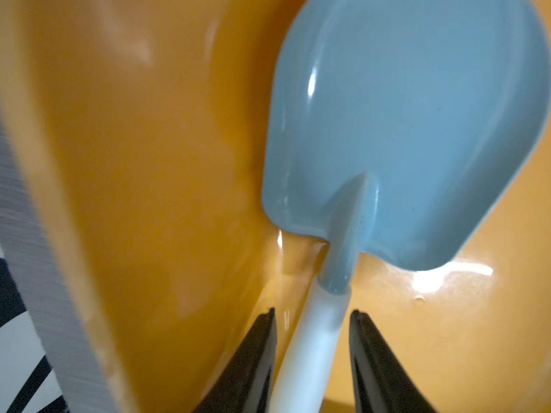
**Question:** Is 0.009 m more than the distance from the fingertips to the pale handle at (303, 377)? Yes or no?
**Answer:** no

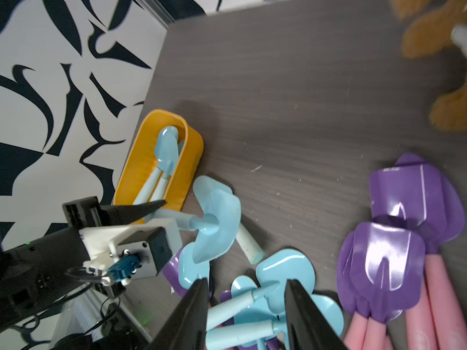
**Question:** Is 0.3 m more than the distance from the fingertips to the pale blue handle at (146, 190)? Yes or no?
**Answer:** no

